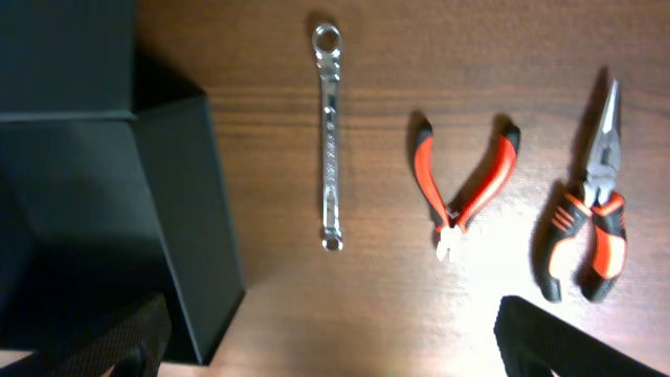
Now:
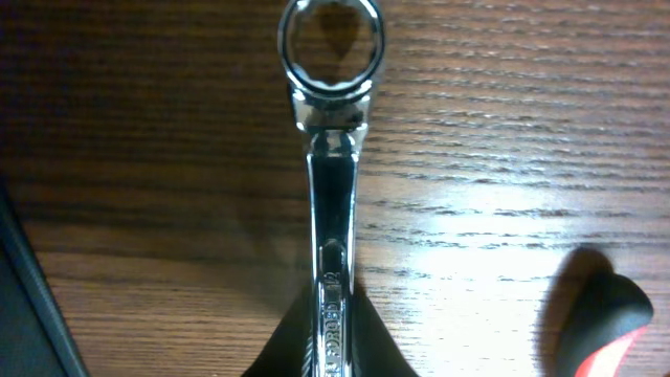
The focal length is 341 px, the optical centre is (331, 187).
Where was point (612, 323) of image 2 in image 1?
[420, 134]
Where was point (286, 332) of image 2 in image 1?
on the gripper
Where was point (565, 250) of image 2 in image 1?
[408, 115]
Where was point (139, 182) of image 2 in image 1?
[252, 94]
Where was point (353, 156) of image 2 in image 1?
[323, 79]
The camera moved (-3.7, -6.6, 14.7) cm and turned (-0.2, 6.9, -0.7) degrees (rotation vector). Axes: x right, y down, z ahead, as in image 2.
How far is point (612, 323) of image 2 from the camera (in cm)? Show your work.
Match in image 1: (420, 134)
Lens distortion: small
With the camera's turn undone = (420, 134) rotated by (0.2, -6.9, 0.7) degrees = (378, 135)
Disparity in x = 378 − 612 = -234 px
Pixels from centre = 378 − 331 = 47 px
Depth = (focal length × move right − pixels from centre × move ahead) / disparity = (341 × (-3.7) − 47 × 14.7) / (-234) = (-1261.7 − 690.9) / (-234) = -1952.6 / (-234) = 8.3 cm
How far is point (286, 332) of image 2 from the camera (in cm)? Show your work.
Match in image 1: it moves with the camera, so can't triangulate
Estimated depth ≈ 7.0 cm
